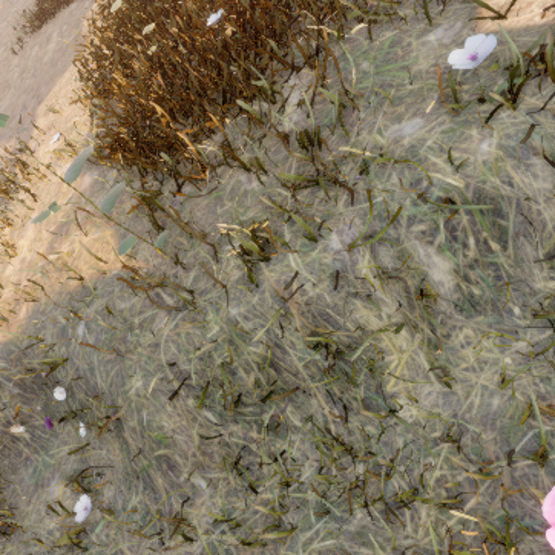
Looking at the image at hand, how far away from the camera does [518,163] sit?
2993mm

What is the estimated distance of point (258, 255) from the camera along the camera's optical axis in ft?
11.6

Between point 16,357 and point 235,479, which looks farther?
point 16,357

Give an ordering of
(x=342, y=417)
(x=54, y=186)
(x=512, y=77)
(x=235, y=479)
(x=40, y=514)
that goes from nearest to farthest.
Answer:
(x=512, y=77) → (x=342, y=417) → (x=235, y=479) → (x=40, y=514) → (x=54, y=186)

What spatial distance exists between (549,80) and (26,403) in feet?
18.1

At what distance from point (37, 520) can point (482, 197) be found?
17.0ft

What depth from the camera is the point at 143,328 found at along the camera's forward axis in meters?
3.79

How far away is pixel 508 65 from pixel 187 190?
8.73ft

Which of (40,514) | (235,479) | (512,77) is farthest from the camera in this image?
(40,514)

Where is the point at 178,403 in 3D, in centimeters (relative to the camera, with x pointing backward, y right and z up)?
(-365, -76, -97)

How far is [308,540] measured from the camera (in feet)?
11.2

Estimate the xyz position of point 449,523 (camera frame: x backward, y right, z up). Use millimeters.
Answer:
(-3030, 1035, -1501)

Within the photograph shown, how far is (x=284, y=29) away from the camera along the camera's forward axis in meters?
4.64

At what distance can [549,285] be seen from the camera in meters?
3.27

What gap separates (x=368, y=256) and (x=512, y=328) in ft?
3.53

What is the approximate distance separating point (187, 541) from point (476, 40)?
4052mm

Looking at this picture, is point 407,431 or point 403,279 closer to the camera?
point 403,279

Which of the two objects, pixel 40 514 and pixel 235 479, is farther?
pixel 40 514

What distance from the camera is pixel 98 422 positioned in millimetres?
4301

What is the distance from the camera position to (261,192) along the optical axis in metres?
3.94

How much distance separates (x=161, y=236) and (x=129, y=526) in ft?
8.70

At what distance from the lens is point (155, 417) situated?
146 inches

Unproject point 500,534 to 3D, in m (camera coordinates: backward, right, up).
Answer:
(-2.75, 1.21, -1.41)
